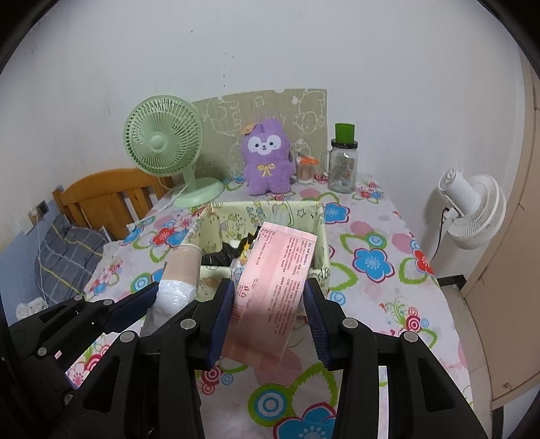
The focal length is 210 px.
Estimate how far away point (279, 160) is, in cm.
53.0
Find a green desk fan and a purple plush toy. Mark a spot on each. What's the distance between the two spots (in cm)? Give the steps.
Green desk fan: at (165, 149), depth ≈ 41.4 cm
Purple plush toy: at (267, 159), depth ≈ 52.4 cm
Gap across the image ≈ 23.5 cm
Depth gap = 52.4 - 41.4 = 11.0 cm
Total distance = √(gap across the image² + depth gap²) = √(23.5² + 11.0²) = 25.9 cm
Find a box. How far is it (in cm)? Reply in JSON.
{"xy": [322, 270], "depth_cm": 21.1}
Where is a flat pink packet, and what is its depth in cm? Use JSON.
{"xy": [273, 287], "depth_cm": 11.7}
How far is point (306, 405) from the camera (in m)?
0.172
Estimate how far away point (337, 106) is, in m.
0.511
